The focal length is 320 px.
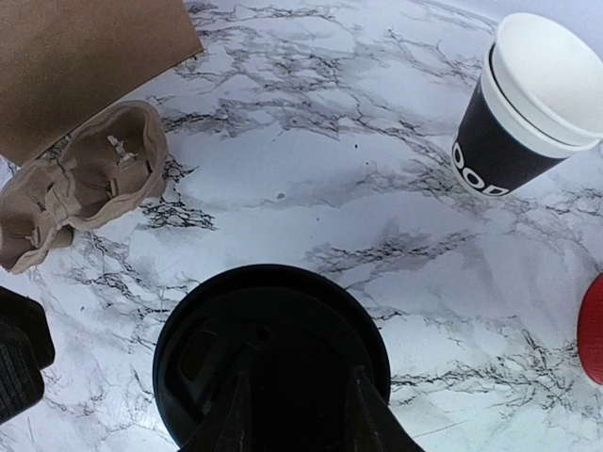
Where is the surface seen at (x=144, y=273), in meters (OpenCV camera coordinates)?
(-0.120, 0.041, 0.242)

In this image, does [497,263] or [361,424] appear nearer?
[361,424]

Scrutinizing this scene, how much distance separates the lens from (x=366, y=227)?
23.5cm

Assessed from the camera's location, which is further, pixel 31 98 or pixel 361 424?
pixel 31 98

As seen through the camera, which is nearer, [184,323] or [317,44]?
[184,323]

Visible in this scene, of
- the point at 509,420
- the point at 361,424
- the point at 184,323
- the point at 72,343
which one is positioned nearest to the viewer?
the point at 361,424

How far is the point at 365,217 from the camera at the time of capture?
0.237 metres

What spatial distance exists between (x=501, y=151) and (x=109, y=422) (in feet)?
1.151

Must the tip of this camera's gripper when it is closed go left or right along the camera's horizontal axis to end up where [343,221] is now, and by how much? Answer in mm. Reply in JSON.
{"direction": "right", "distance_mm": 36}

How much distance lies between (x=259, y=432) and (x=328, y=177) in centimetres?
19.2

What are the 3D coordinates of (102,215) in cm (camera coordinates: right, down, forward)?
(-14.2, -0.6, 21.3)

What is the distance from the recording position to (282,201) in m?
0.247

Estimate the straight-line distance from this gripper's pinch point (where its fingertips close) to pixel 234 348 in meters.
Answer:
0.024

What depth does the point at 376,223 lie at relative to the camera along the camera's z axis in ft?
0.770

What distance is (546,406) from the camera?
0.176 metres

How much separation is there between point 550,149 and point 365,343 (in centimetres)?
14.0

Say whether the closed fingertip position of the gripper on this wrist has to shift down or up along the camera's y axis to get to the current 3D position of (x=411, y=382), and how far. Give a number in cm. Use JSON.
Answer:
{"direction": "down", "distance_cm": 6.0}

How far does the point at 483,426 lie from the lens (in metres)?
0.181

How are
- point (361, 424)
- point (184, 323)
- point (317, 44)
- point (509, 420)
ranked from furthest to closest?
point (317, 44) > point (509, 420) > point (184, 323) > point (361, 424)

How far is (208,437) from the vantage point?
0.060 meters

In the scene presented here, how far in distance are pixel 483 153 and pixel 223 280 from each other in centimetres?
17.4

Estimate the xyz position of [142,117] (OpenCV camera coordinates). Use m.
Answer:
(-0.125, -0.088, 0.240)

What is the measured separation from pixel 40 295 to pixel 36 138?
17.1 cm

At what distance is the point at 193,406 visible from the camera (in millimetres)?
99

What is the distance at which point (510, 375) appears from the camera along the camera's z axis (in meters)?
0.190

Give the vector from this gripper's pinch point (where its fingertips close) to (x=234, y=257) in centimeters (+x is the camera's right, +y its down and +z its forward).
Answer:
(-4.5, -2.6, 14.5)

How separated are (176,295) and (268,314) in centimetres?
15.7
